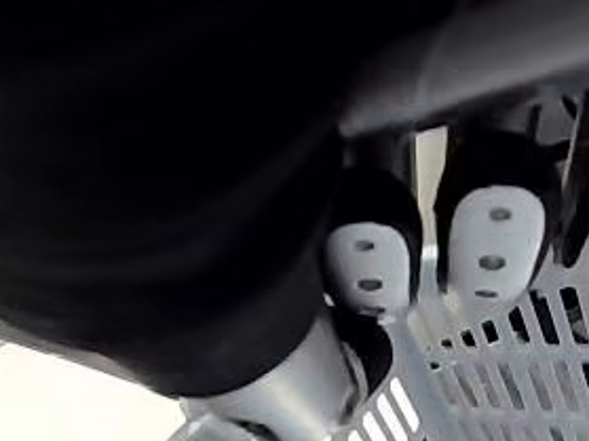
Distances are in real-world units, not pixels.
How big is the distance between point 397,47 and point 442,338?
0.25 meters

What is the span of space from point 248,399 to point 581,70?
2.24 inches

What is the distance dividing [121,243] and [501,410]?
26.6cm

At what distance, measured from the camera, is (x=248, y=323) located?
7.5 cm

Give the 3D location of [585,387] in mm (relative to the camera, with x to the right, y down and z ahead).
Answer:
(137, 77, 278)

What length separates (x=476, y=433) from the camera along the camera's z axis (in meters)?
0.31

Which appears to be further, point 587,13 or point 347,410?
point 347,410

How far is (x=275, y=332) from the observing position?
0.08 metres

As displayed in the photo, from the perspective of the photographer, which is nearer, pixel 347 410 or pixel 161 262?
pixel 161 262

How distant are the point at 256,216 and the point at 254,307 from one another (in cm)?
1.2

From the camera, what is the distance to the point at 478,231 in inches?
3.48

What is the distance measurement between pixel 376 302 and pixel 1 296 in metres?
0.05

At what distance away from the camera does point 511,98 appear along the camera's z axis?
64 mm

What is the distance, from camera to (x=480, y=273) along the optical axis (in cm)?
9.5

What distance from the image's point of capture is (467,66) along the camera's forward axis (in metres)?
0.06

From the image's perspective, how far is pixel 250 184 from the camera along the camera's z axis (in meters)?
0.07

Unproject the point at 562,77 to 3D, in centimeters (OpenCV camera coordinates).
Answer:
(2.5, -1.3, 6.1)

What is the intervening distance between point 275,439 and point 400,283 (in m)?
0.03

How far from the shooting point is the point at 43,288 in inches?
2.70

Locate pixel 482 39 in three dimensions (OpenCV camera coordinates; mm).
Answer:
(17, -16, 60)
